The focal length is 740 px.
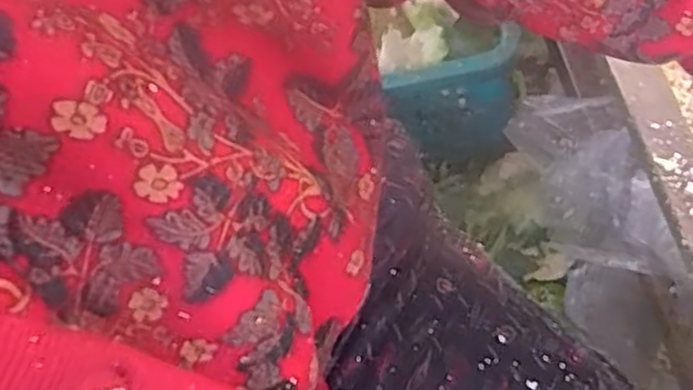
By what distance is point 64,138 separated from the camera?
7.18 inches

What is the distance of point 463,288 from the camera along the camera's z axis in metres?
0.401

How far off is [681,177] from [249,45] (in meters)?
0.313

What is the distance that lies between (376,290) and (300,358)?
0.156m

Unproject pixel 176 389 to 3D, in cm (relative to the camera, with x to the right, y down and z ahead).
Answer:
(-4.2, 4.9, 20.6)

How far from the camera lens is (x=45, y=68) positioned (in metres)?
0.172

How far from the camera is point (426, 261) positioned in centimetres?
40.8

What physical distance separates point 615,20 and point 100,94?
0.681ft

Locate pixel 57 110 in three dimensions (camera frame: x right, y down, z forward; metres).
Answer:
(-0.062, -0.019, 0.178)

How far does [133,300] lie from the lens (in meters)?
0.215

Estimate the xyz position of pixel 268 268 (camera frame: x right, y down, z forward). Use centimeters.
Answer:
(-2.1, 2.1, 22.4)

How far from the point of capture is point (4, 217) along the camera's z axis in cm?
19.1

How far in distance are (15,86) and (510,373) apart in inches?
10.91

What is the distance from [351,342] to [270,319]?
0.168 m

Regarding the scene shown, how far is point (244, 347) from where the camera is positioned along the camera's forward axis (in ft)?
0.763

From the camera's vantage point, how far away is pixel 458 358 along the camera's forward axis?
0.380 metres

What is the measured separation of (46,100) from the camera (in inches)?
6.92

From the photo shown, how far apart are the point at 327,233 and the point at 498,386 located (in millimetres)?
173
